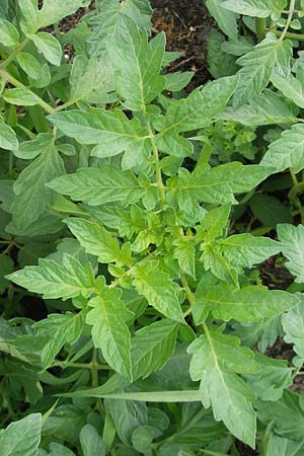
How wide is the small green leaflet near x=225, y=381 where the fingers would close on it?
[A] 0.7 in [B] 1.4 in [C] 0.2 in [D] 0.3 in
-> B
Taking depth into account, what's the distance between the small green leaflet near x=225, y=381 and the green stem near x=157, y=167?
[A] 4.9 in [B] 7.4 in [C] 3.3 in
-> A
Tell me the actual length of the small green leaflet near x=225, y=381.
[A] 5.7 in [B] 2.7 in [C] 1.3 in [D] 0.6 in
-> B
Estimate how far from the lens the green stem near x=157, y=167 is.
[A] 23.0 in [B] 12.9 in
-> A
